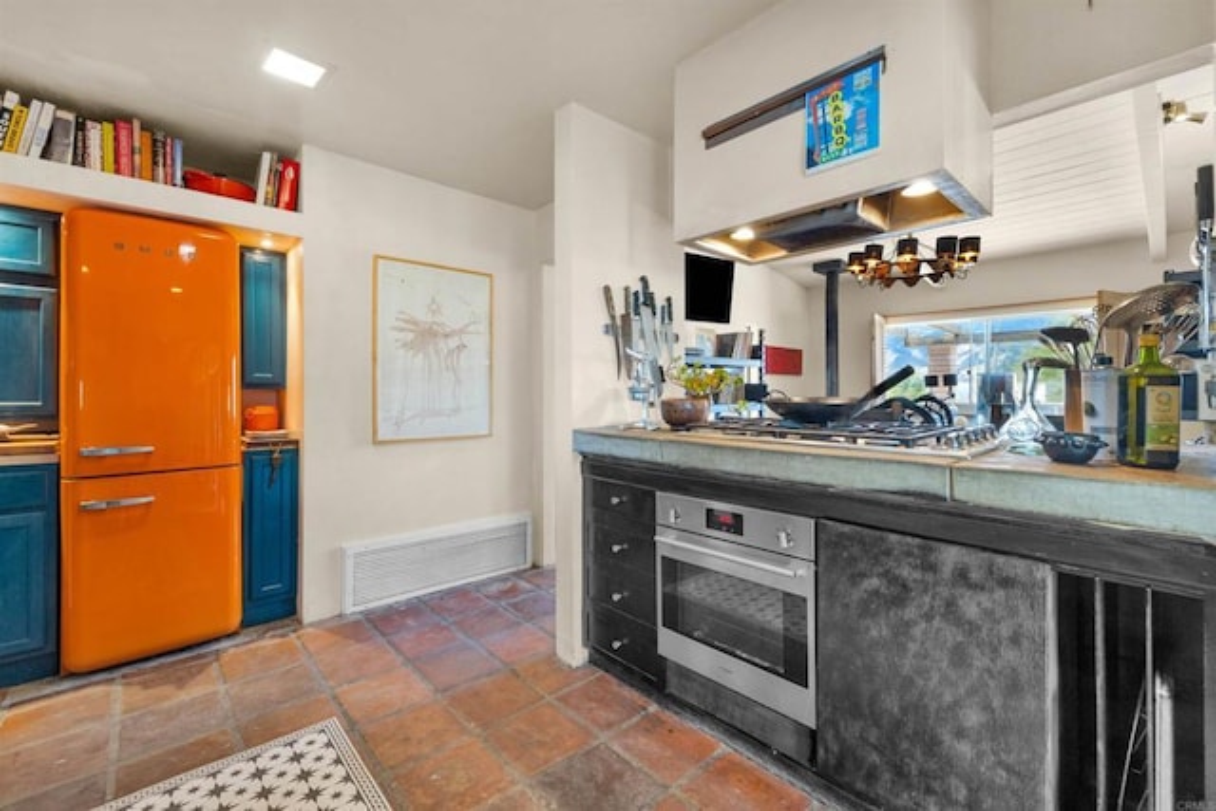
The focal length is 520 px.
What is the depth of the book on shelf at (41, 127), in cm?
215.0
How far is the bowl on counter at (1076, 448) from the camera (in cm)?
120.4
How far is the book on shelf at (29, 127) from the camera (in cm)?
212.9
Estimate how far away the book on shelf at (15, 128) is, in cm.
211.1
